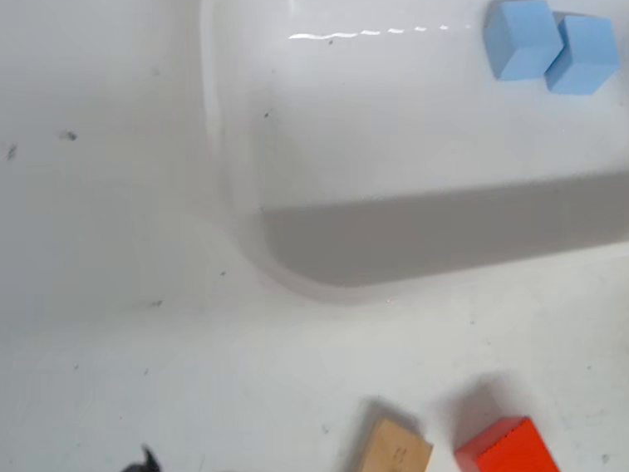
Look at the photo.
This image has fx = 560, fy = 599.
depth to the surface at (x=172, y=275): 266 millimeters
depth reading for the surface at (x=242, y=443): 249 millimeters
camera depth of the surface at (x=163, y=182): 278 millimeters
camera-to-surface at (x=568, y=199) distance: 288 millimeters
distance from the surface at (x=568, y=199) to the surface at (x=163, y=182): 209 millimeters
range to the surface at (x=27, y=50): 293 millimeters
